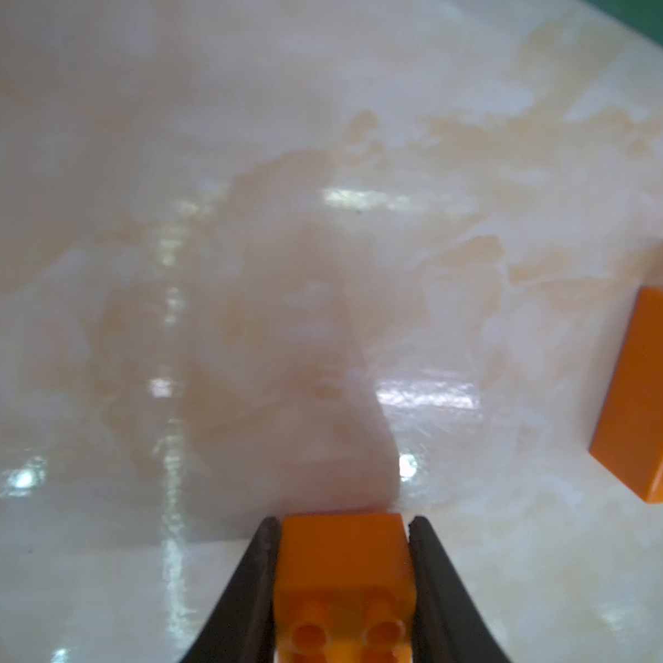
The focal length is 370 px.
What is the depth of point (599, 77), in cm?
7.6
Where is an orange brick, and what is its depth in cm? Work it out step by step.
Pixel: (345, 595)
Opposite edges: (274, 588), (414, 588)
Size in the image = 414 - 274 = 140 px
Physical size ≈ 2.9 cm
Distance from the camera = focal length * physical size / size in the image = 370 * 2.9 / 140 = 7.7 cm
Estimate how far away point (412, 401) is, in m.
0.094
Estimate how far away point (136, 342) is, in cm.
7.8
